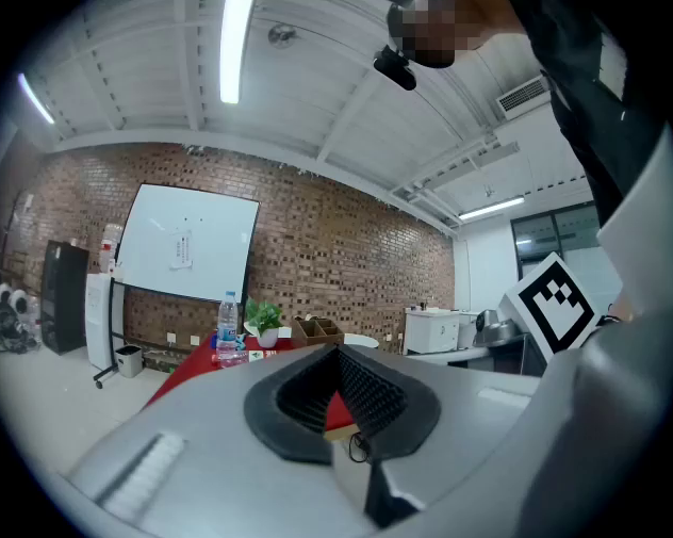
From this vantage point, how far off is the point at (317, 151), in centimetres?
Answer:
205.7 centimetres.
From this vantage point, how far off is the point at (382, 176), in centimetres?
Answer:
245.5 centimetres.
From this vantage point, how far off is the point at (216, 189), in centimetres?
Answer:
136.9 centimetres.
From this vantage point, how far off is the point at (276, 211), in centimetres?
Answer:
167.1 centimetres.
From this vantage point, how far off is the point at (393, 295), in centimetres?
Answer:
234.0 centimetres.
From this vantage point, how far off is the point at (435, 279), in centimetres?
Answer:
293.8 centimetres.
